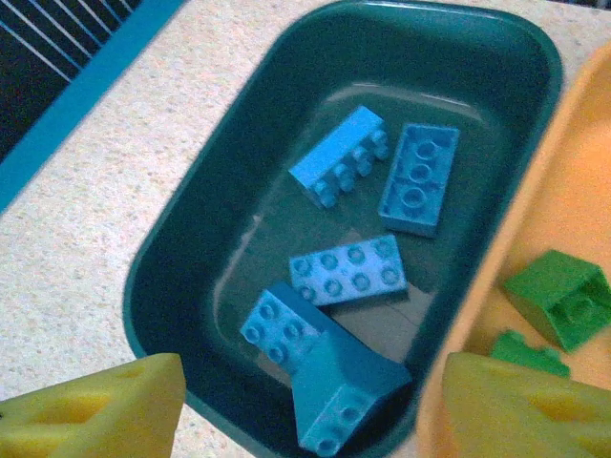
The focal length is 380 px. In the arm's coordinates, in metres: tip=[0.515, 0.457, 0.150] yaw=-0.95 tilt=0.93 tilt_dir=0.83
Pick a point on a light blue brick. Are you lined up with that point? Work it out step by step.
Light blue brick: at (348, 396)
Where the gripper would land if lowered vertically: (353, 383)
Offset right in the picture ≈ -0.002 m
Offset up in the picture ≈ -0.005 m
Picture right, in the arm's axes = (cos(yaw), sin(yaw)) = (cos(-0.95), sin(-0.95)) = (0.582, -0.813)
Picture up, in the arm's axes = (-sin(yaw), cos(yaw)) = (0.813, 0.582)
Move = offset right · picture right + offset up · picture up = -0.002 · (0.582, -0.813) + (-0.005) · (0.813, 0.582) = (-0.005, -0.001) m
Goal = tip + move = (0.515, 0.457) + (-0.005, -0.001) = (0.510, 0.456) m
Distance to move = √((-0.005)² + (-0.001)²) = 0.005 m
Lined up (within 0.02 m)? 0.005 < 0.02, so yes
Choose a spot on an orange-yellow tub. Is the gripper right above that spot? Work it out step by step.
Orange-yellow tub: at (563, 172)
Where the gripper would land if lowered vertically: (353, 383)
Offset right in the picture ≈ 0.116 m
Offset up in the picture ≈ 0.109 m
Picture right, in the arm's axes = (cos(yaw), sin(yaw)) = (cos(-0.95), sin(-0.95)) = (0.582, -0.813)
Picture up, in the arm's axes = (-sin(yaw), cos(yaw)) = (0.813, 0.582)
Move = offset right · picture right + offset up · picture up = 0.116 · (0.582, -0.813) + 0.109 · (0.813, 0.582) = (0.156, -0.031) m
Goal = tip + move = (0.515, 0.457) + (0.156, -0.031) = (0.671, 0.426) m
Distance to move = √(0.156² + (-0.031)²) = 0.159 m
Lined up (within 0.02 m)? 0.159 ≥ 0.02, so no
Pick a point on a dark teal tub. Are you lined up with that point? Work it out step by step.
Dark teal tub: at (205, 204)
Where the gripper would land if lowered vertically: (353, 383)
Offset right in the picture ≈ -0.089 m
Offset up in the picture ≈ 0.106 m
Picture right, in the arm's axes = (cos(yaw), sin(yaw)) = (cos(-0.95), sin(-0.95)) = (0.582, -0.813)
Picture up, in the arm's axes = (-sin(yaw), cos(yaw)) = (0.813, 0.582)
Move = offset right · picture right + offset up · picture up = -0.089 · (0.582, -0.813) + 0.106 · (0.813, 0.582) = (0.034, 0.134) m
Goal = tip + move = (0.515, 0.457) + (0.034, 0.134) = (0.549, 0.591) m
Distance to move = √(0.034² + 0.134²) = 0.138 m
Lined up (within 0.02 m)? 0.138 ≥ 0.02, so no
